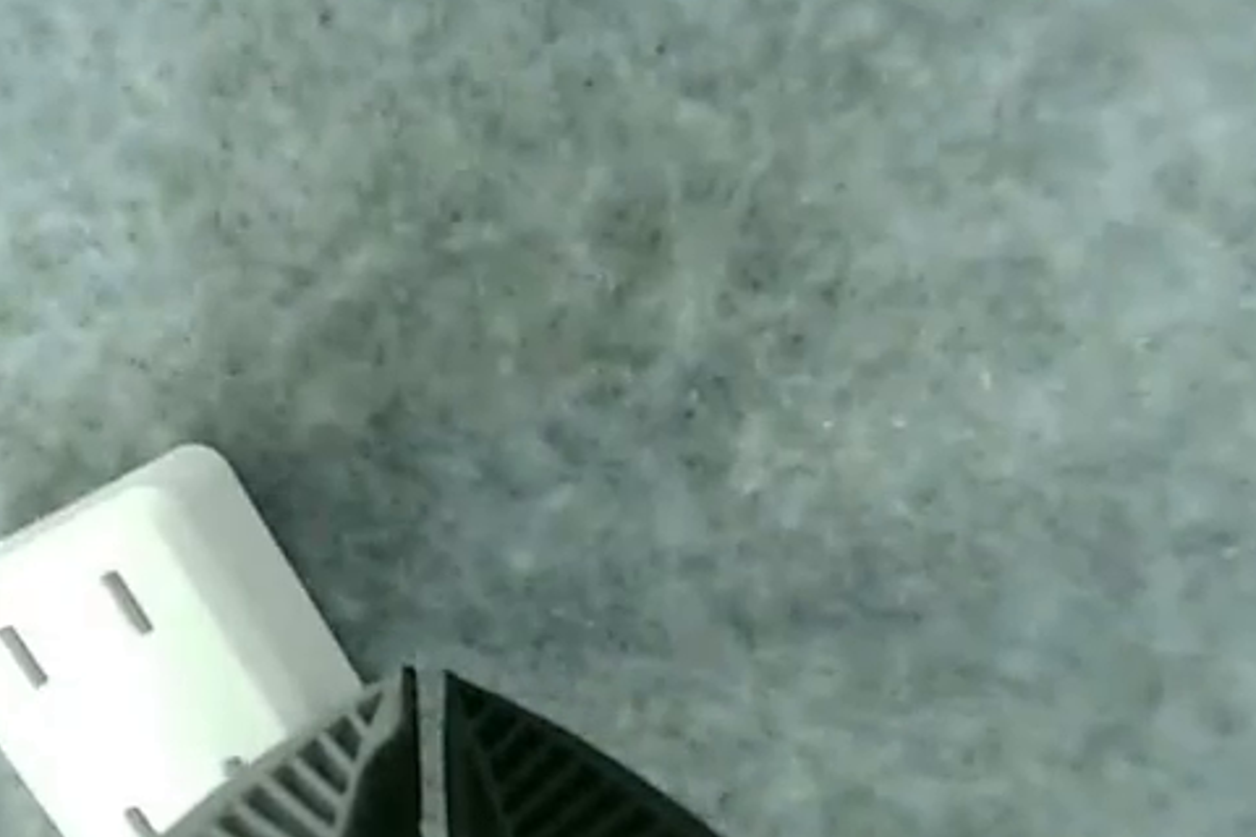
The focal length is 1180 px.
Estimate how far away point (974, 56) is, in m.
0.122
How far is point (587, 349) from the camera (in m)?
0.129
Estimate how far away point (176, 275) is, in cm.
13.1
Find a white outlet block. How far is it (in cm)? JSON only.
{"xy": [124, 649], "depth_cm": 11.6}
